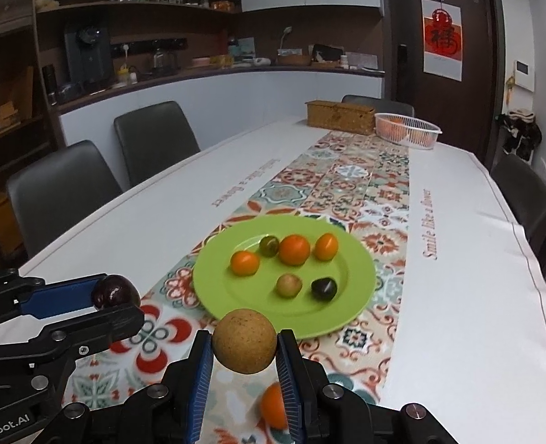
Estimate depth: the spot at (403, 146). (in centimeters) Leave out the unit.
87.7
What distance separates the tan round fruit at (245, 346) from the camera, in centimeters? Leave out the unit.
9.9
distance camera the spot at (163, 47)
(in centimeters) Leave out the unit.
152.8
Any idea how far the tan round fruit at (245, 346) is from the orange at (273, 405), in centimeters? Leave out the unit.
11.7
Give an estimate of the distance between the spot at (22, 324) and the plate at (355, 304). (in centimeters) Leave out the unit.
43.6
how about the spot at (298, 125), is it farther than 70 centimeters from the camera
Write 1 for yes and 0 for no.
1
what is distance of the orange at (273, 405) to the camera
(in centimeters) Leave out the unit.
17.7
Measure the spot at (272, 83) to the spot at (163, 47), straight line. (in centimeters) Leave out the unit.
83.8
